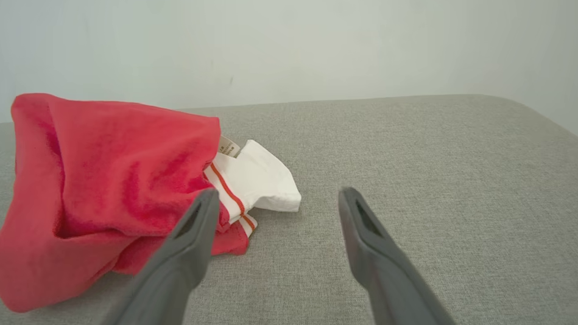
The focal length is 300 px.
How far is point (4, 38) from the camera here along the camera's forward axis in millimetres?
613

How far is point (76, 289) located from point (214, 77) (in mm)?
538

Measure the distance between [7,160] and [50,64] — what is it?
377 mm

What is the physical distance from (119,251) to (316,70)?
0.546 metres

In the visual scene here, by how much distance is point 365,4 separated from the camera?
580 millimetres

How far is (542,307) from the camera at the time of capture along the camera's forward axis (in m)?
0.178

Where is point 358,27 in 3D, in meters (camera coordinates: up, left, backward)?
(0.259, -0.134, -0.599)

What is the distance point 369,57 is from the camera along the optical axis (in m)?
0.625

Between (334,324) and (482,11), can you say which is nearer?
(334,324)

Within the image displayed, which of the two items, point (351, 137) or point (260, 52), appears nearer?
point (351, 137)

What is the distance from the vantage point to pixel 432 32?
600 mm

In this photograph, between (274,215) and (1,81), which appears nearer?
(274,215)

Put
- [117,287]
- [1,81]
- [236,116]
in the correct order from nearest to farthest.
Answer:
[117,287] < [236,116] < [1,81]

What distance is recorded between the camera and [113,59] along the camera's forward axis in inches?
24.97

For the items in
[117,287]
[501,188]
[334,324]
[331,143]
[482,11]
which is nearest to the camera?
[334,324]

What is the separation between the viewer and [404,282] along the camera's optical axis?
70 millimetres

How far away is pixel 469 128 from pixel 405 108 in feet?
0.310

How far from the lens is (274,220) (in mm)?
249

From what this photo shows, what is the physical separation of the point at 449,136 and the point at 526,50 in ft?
1.434

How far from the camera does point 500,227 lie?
232 millimetres

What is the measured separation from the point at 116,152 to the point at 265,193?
104 mm

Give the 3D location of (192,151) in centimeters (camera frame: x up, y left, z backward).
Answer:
(0.8, 6.8, -21.1)

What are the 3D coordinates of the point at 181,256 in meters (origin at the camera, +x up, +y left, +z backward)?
(-0.026, 0.029, -0.079)
